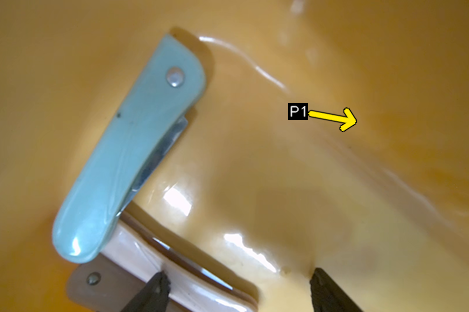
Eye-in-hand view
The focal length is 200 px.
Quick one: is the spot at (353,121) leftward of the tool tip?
No.
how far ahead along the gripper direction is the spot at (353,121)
Around 18 mm.
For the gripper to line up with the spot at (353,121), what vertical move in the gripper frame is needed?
69 mm up.
